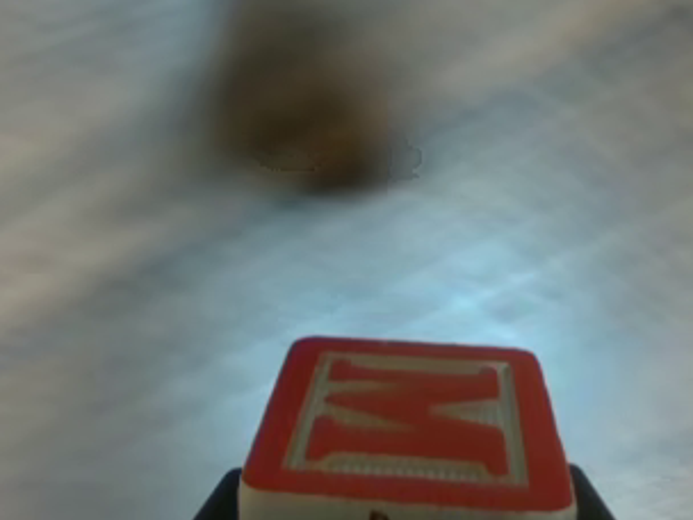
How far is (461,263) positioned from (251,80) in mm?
51

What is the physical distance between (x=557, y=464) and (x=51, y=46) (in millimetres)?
100

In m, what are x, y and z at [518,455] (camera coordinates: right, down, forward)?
(0.017, 0.019, 0.073)

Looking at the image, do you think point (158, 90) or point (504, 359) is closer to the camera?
point (504, 359)

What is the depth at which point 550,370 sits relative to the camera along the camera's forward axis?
15.1cm

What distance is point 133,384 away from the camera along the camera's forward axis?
0.15m

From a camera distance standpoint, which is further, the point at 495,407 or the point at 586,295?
the point at 586,295

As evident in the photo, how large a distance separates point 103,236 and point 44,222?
1.0 centimetres

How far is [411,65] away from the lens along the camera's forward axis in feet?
0.41

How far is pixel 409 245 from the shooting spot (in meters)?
0.14

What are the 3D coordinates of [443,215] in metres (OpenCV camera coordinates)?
(0.018, -0.008, 0.136)

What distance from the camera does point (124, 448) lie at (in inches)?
6.01

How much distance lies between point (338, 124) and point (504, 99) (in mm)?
30

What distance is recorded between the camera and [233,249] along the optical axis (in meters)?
0.14

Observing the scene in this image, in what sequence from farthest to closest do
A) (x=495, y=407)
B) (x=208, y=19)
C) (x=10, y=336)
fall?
(x=10, y=336) → (x=208, y=19) → (x=495, y=407)

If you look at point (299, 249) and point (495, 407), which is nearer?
point (495, 407)

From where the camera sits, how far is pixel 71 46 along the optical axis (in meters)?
0.12

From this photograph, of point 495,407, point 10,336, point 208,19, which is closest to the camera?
point 495,407

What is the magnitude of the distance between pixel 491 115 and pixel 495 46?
0.01 meters

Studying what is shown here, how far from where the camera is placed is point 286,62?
4.89 inches

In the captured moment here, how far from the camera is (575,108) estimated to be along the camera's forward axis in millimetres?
130

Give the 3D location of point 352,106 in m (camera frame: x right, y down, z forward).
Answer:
(0.001, -0.027, 0.128)

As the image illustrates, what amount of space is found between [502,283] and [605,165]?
0.097 ft
